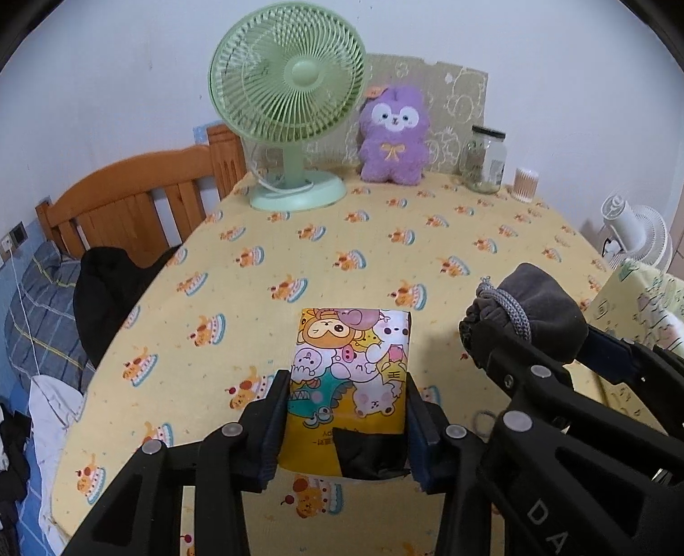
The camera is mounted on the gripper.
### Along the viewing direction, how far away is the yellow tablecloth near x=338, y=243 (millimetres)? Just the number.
342

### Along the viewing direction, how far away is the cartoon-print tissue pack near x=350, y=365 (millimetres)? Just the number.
104

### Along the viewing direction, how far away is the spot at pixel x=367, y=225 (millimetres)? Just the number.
382

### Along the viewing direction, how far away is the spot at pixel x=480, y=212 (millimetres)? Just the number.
432

